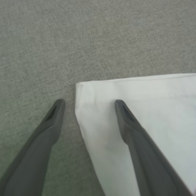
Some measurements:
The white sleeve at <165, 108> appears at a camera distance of 0.110 metres.
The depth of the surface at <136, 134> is 0.074 metres.
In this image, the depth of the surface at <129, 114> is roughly 0.088 metres.
